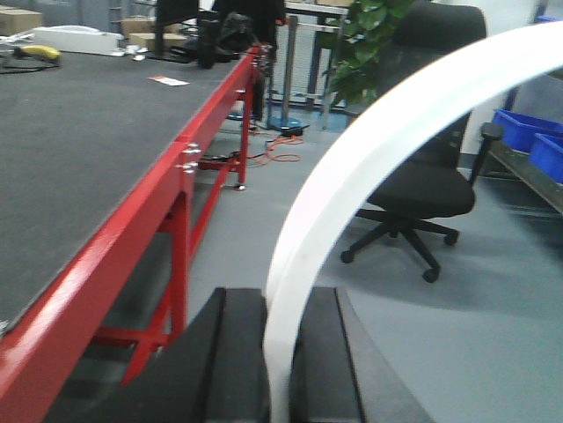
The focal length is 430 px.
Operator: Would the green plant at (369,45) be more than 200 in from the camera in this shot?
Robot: no
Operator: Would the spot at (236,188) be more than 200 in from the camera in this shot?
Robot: no
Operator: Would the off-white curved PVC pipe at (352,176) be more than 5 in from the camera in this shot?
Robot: no
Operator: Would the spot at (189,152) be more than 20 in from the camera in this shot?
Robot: yes
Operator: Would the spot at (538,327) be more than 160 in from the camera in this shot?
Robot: no
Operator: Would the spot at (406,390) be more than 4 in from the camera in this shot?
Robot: no
